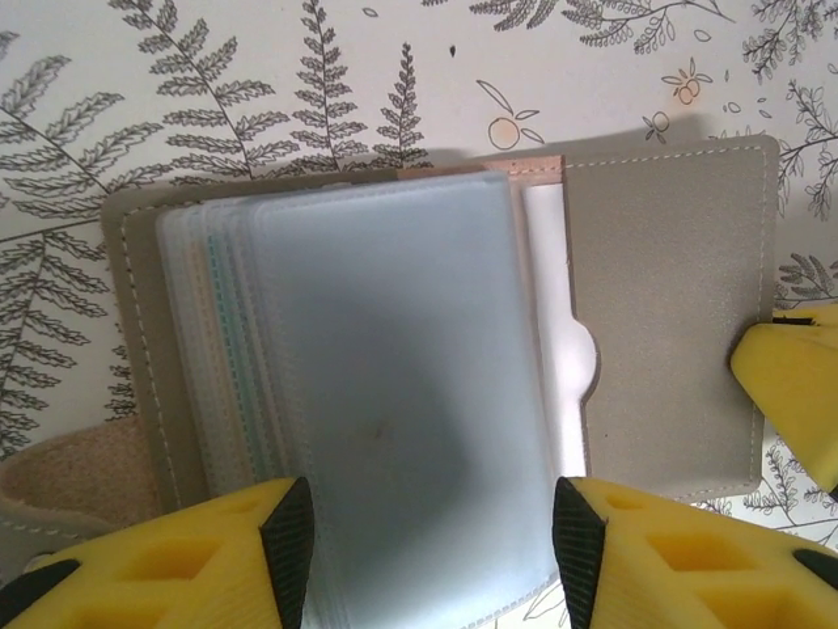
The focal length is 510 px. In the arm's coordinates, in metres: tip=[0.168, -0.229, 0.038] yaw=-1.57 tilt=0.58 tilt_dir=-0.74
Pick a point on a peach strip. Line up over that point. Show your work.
Peach strip: pixel (516, 165)
Spot straight below the gripper: (409, 480)
Error right in the picture ≈ 0.034 m
Error up in the picture ≈ 0.070 m
Picture right, in the arm's axes = (cos(yaw), sin(yaw)) = (cos(-1.57), sin(-1.57)) = (0.001, -1.000)
Picture up, in the arm's axes = (-sin(yaw), cos(yaw)) = (1.000, 0.001)
Move = error right × picture right + error up × picture up = 0.034 × (0.001, -1.000) + 0.070 × (1.000, 0.001) = (0.070, -0.034) m
New position = tip + move = (0.168, -0.229) + (0.070, -0.034) = (0.238, -0.263) m
Distance to move = √(0.070² + (-0.034)²) = 0.078 m
Lined up before the move (within 0.02 m)? 0.078 ≥ 0.02, so no
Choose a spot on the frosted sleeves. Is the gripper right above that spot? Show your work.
Frosted sleeves: pixel (393, 392)
Spot straight below the gripper: (409, 480)
Error right in the picture ≈ -0.003 m
Error up in the picture ≈ 0.019 m
Picture right, in the arm's axes = (cos(yaw), sin(yaw)) = (cos(-1.57), sin(-1.57)) = (0.001, -1.000)
Picture up, in the arm's axes = (-sin(yaw), cos(yaw)) = (1.000, 0.001)
Move = error right × picture right + error up × picture up = -0.003 × (0.001, -1.000) + 0.019 × (1.000, 0.001) = (0.019, 0.003) m
New position = tip + move = (0.168, -0.229) + (0.019, 0.003) = (0.187, -0.226) m
Distance to move = √(0.019² + 0.003²) = 0.019 m
Lined up (within 0.02 m)? 0.019 < 0.02, so yes
